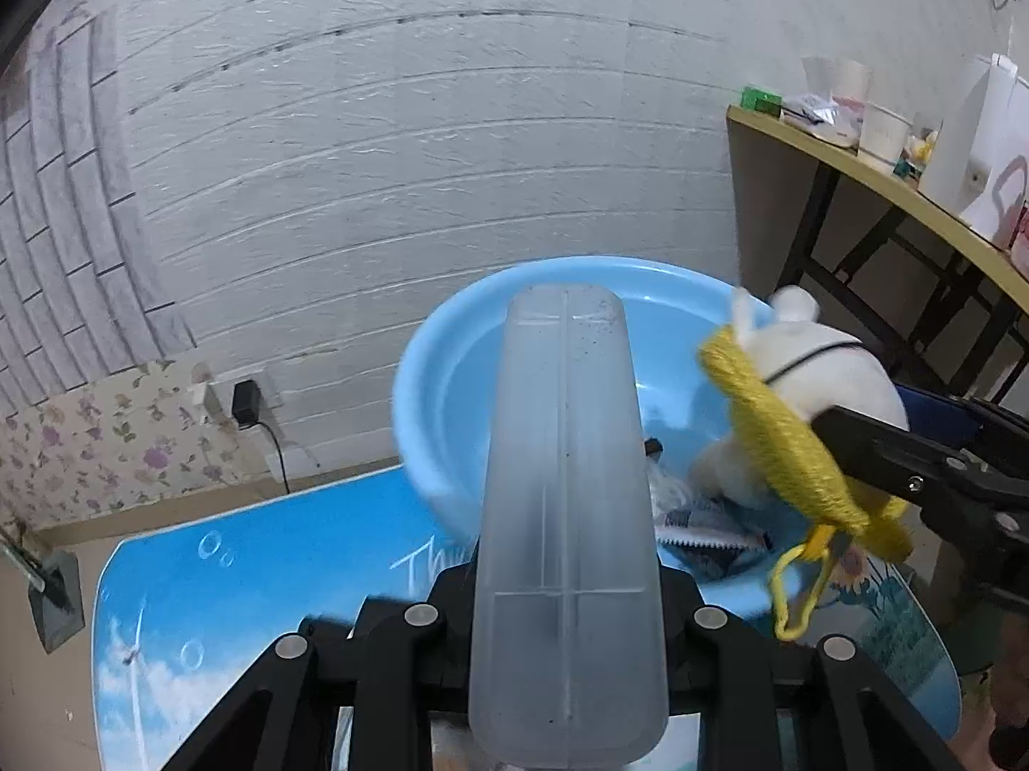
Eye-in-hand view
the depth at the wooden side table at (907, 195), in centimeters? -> About 32.6cm from the camera.
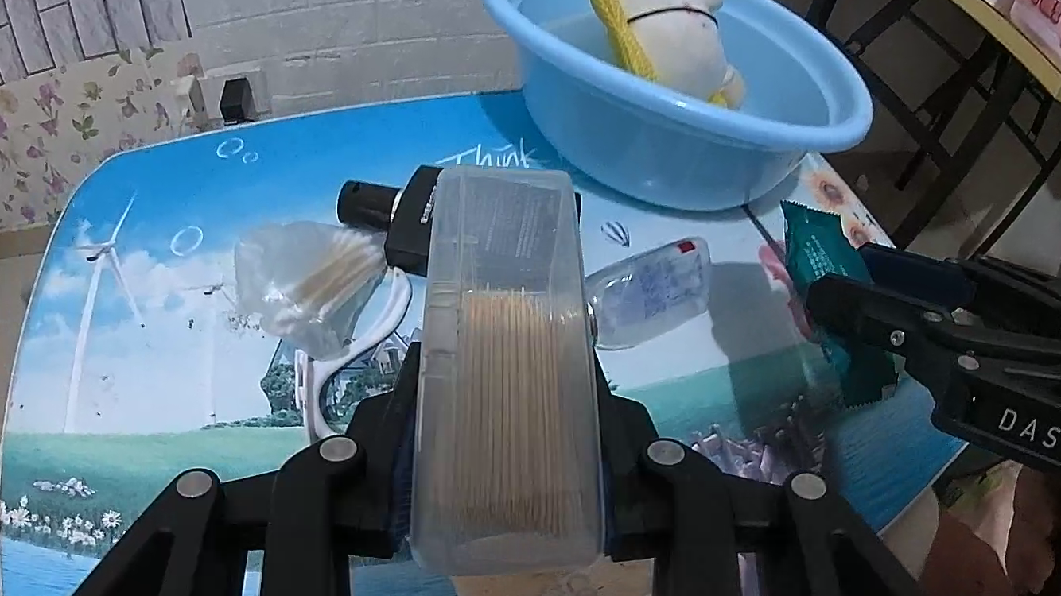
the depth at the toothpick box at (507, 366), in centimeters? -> About 8.6cm from the camera.
